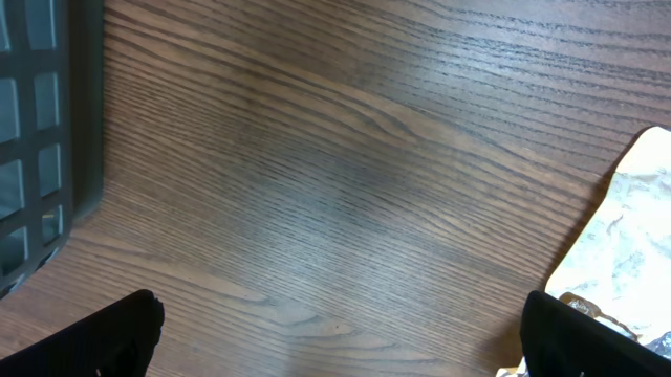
the crinkled pale plastic packet approach-axis distance ahead of gripper = 81 millimeters
required lateral move for the crinkled pale plastic packet = Right
